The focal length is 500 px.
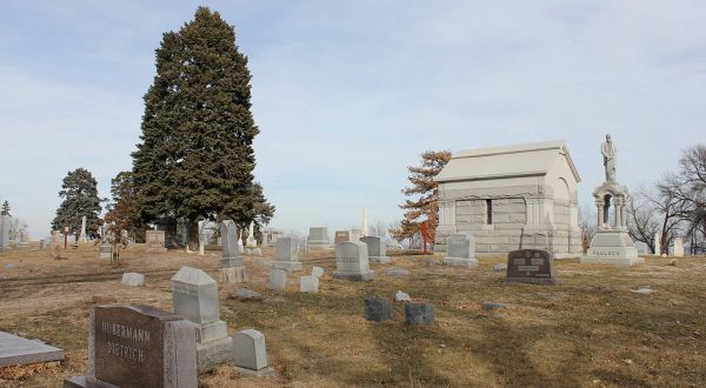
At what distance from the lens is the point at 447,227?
29438 mm

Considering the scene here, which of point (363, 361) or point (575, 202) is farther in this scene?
point (575, 202)

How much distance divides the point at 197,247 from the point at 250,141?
7.92 meters

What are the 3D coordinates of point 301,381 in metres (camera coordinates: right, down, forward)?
(-0.71, 2.59, 6.83)

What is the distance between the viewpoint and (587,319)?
10.3 metres

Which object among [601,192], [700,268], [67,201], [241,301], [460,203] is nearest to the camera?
[241,301]

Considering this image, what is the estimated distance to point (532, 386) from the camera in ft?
21.7

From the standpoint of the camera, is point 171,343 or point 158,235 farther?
point 158,235

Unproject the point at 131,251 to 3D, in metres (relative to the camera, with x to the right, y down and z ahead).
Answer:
(-12.98, 3.34, 28.98)

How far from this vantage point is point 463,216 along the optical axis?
1143 inches

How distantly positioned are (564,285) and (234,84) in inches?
980

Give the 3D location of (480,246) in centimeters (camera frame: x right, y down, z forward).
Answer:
(724, 297, 2806)

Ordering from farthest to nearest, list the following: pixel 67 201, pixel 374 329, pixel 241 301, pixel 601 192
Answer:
pixel 67 201, pixel 601 192, pixel 241 301, pixel 374 329

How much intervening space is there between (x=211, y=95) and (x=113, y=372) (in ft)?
93.2

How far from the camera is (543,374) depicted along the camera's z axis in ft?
23.2

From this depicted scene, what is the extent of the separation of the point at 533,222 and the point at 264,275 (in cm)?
1527

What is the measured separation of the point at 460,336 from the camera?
905cm

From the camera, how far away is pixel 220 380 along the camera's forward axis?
684 centimetres

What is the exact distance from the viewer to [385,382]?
266 inches

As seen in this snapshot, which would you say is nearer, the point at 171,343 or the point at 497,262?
the point at 171,343

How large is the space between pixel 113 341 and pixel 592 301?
1096 cm

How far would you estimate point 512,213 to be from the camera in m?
27.2

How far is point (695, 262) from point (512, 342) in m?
19.2
